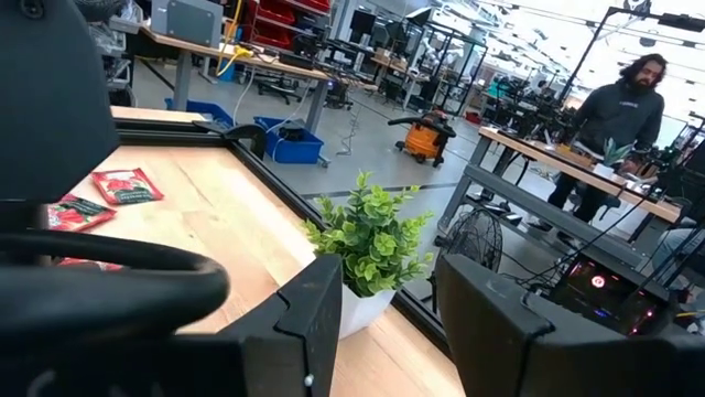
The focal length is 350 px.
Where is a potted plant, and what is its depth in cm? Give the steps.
Pixel: (615, 153)
Edge pixels: (604, 177), (617, 147)
Apparent size = sqrt((617 - 604)^2 + (177 - 147)^2) = 33 px
True size ≈ 18.9 cm
Depth = focal length * true size / apparent size = 350 * 18.9 / 33 = 200.5 cm
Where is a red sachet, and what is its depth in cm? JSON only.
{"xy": [126, 186], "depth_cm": 45.9}
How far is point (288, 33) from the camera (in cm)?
367.6
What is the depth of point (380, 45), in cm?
464.7
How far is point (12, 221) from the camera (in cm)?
10.1
